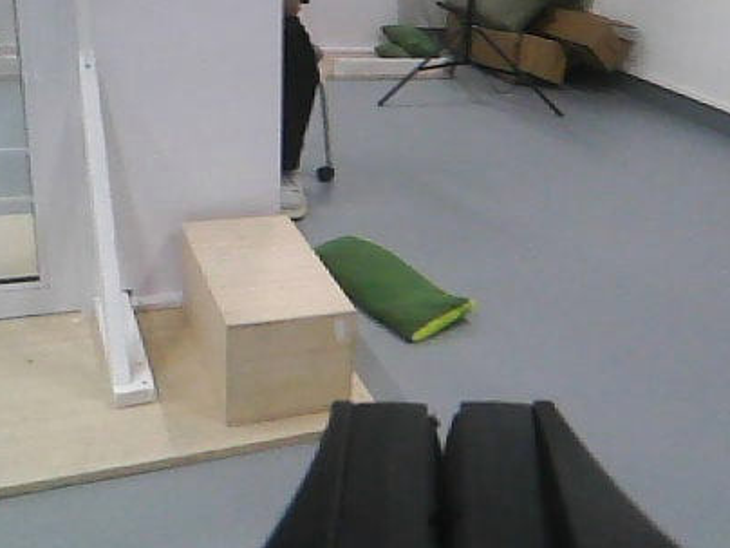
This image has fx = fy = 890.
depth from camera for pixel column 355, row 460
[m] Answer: 0.11 m
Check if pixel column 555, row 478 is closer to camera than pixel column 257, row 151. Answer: yes
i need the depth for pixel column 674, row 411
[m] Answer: 1.83 m
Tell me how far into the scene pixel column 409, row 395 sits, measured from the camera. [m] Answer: 1.79 m
